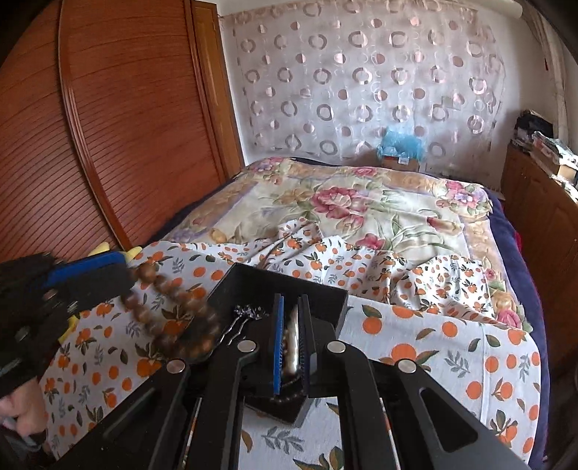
From the camera, how far is the hairpin at (x=240, y=322)? Give it in centimeters.
23.9

Point (x=406, y=78) and point (x=268, y=122): how much farther off is the second one? Give it in centimeters.
68.5

From where the camera sits, does point (x=319, y=113) lie nearer than point (x=331, y=300)?
No.

